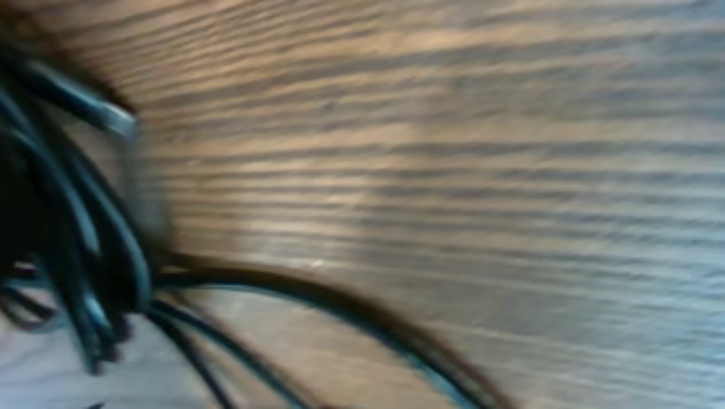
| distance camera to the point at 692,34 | 8.0 cm. |
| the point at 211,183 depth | 16.2 cm. |
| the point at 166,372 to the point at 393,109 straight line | 16.5 cm. |
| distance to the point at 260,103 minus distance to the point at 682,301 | 3.9 cm. |
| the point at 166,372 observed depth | 23.8 cm. |
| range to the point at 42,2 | 16.7 cm. |
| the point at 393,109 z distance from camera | 11.6 cm. |
